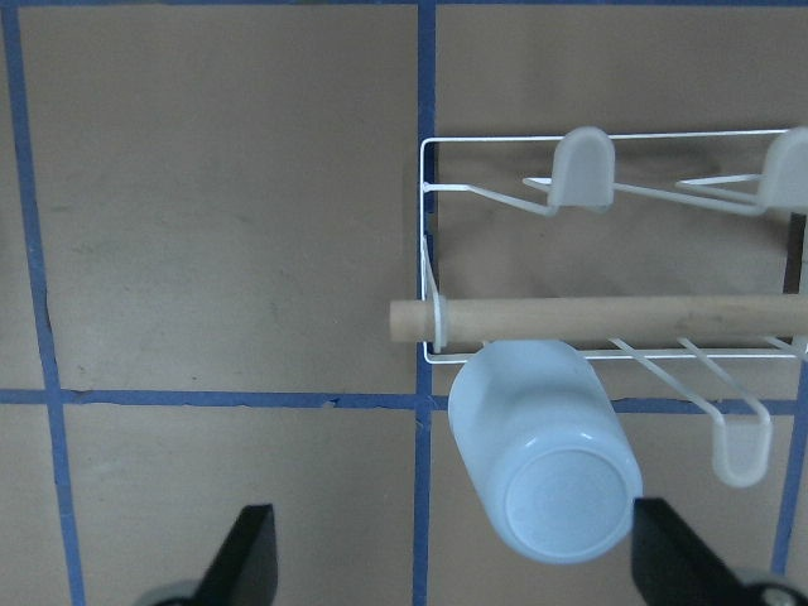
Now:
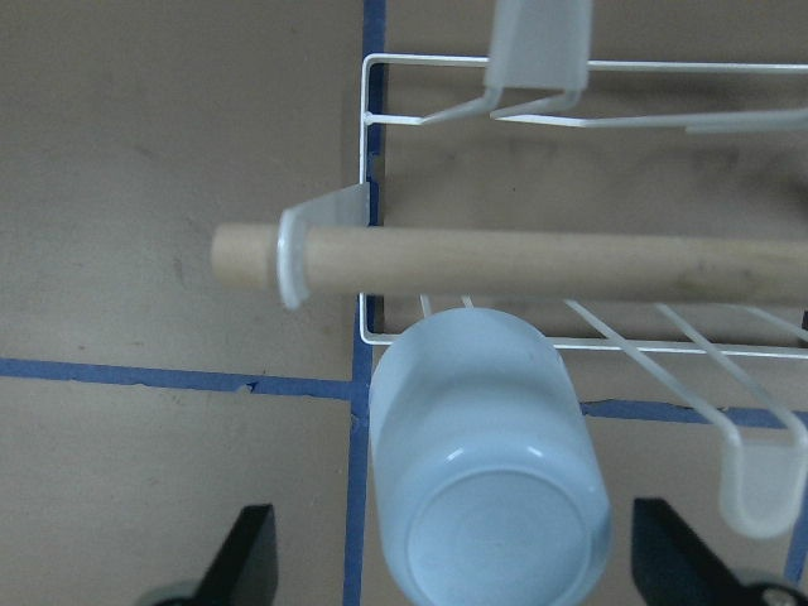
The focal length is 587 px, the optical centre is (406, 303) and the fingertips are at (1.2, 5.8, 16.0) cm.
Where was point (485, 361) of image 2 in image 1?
[544, 376]
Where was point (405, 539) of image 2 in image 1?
[504, 500]
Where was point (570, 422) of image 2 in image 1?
[606, 415]
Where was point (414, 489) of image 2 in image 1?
[507, 466]
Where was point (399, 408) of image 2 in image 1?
[484, 412]
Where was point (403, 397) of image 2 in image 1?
[485, 404]
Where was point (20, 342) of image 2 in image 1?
[143, 376]
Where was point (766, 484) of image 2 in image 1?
[743, 451]
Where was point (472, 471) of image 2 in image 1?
[546, 451]
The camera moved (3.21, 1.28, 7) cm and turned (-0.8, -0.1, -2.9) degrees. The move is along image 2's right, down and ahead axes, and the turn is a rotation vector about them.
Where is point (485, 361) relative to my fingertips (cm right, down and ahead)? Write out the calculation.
Same point in image 1: (544, 376)
Lens distortion: small
Without the rotation = (544, 376) rotated by (0.8, 0.1, 2.9) degrees = (541, 375)
Shift in x = 541 − 485 = 56 px
Pixels from centre = 541 − 406 = 135 px
Depth = (focal length × move right − pixels from centre × move ahead) / shift = (587 × 3.21 − 135 × 7) / 56 = (1884.27 − 945) / 56 = 939.27 / 56 = 16.8 cm
Right of the camera = (x − centre x) × depth / focal length = (485 − 406) × 16.8 / 587 = 2.3 cm
Down from the camera = (y − centre y) × depth / focal length = (361 − 303) × 16.8 / 587 = 1.7 cm
From the fingertips = (right, down, depth) − fingertips = (2.3, 1.7, 16.8) − (1.2, 5.8, 16.0) = (1.1, -4.1, 0.8) cm
Between the fingers? no
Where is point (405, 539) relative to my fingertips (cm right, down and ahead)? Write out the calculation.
Same point in image 1: (504, 500)
Lens distortion: small
Without the rotation = (504, 500) rotated by (0.8, 0.1, 2.9) degrees = (495, 496)
Shift in x = 495 − 405 = 90 px
Pixels from centre = 495 − 406 = 89 px
Depth = (focal length × move right − pixels from centre × move ahead) / shift = (587 × 3.21 − 89 × 7) / 90 = (1884.27 − 623) / 90 = 1261.27 / 90 = 14.0 cm
Right of the camera = (x − centre x) × depth / focal length = (405 − 406) × 14.0 / 587 = 0.0 cm
Down from the camera = (y − centre y) × depth / focal length = (539 − 303) × 14.0 / 587 = 5.6 cm
From the fingertips = (right, down, depth) − fingertips = (0.0, 5.6, 14.0) − (1.2, 5.8, 16.0) = (-1.2, -0.2, -2.0) cm
Between the fingers? yes
